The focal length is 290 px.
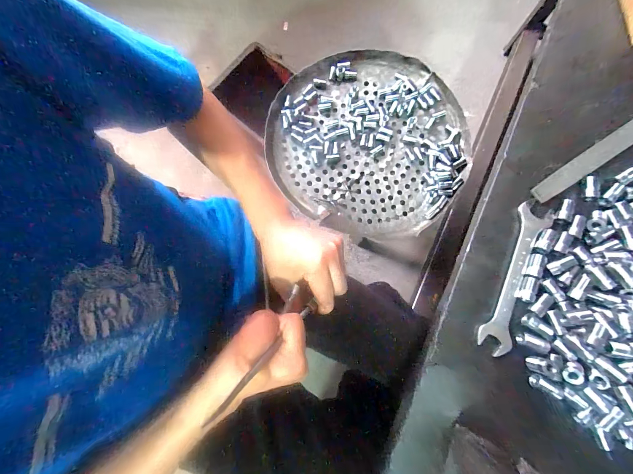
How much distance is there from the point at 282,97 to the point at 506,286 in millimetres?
516

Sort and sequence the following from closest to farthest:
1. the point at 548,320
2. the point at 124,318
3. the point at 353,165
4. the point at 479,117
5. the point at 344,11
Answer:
the point at 124,318
the point at 548,320
the point at 353,165
the point at 479,117
the point at 344,11

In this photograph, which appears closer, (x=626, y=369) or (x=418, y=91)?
(x=626, y=369)

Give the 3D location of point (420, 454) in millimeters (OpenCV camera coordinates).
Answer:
(107, 225, 302)

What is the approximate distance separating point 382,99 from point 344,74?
0.10 metres

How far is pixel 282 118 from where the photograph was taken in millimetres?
583

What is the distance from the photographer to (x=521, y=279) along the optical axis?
0.32m

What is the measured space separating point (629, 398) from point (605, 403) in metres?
0.02

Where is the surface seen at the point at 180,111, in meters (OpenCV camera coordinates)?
(-0.132, -0.122, 0.283)

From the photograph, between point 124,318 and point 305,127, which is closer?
point 124,318

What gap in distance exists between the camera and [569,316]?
297 millimetres

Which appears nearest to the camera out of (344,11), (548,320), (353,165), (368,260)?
(548,320)

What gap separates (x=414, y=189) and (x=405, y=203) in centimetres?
3.7

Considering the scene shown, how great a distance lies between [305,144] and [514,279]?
1.391 feet

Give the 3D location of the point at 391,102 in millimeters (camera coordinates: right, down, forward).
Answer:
(155, -278, 605)

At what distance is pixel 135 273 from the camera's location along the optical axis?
25.4 cm

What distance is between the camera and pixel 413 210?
0.57 metres

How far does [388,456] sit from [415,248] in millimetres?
667

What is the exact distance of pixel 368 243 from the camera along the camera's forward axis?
93.0cm

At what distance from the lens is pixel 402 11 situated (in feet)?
4.33

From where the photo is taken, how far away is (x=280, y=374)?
24.6 cm

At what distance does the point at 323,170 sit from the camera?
0.58m

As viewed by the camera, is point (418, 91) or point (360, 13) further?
point (360, 13)
